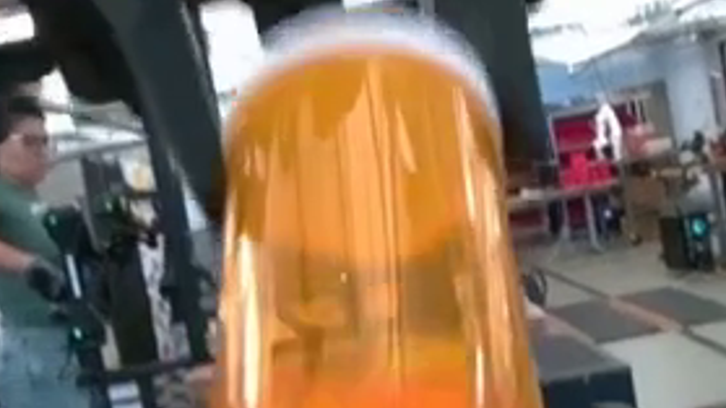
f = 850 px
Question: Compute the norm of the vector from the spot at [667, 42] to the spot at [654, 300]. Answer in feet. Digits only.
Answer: 5.3

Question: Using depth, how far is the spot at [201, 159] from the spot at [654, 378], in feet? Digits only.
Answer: 13.4

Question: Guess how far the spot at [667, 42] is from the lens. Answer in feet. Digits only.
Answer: 18.0

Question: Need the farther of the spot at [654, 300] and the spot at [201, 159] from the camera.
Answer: spot at [654, 300]

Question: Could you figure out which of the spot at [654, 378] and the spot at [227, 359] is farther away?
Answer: spot at [654, 378]

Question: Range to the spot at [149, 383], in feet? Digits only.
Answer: 6.3

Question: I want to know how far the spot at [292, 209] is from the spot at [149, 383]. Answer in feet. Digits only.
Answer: 6.3

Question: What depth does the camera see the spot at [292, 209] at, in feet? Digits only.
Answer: 0.4

